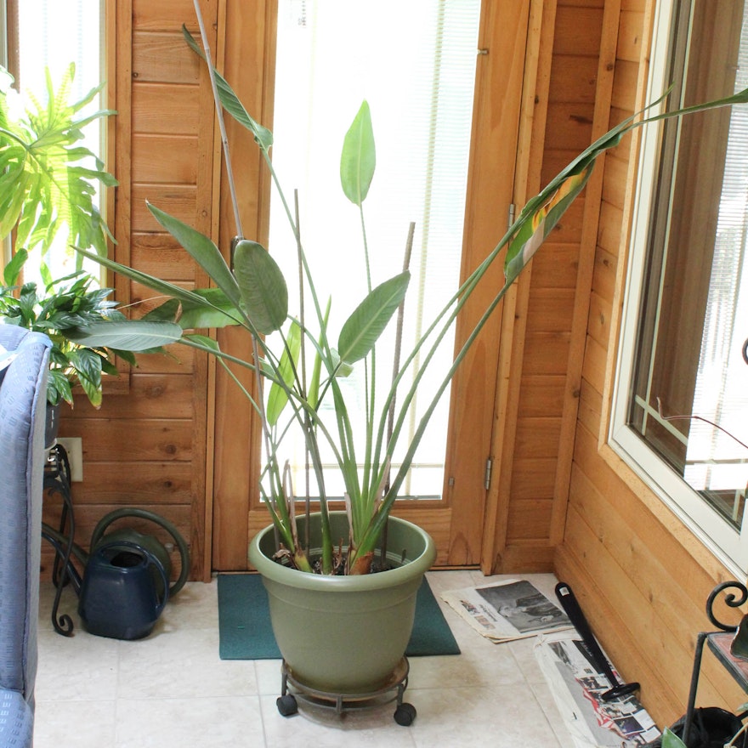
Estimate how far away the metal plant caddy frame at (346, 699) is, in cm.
237.3
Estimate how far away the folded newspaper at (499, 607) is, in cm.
286.3
